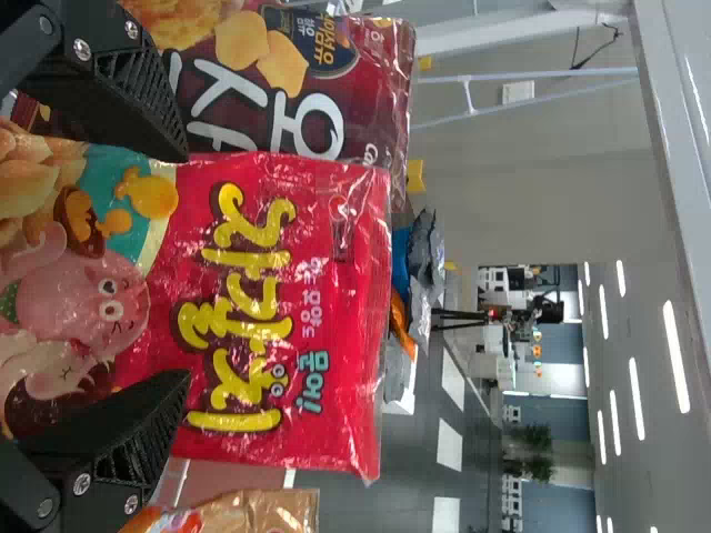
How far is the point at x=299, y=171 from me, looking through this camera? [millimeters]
253 mm
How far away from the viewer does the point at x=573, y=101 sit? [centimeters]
154.2 cm
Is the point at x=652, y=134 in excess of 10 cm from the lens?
yes
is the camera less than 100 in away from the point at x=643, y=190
yes
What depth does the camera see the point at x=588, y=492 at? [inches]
255.3 in
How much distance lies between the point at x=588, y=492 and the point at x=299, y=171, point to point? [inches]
312.1 in
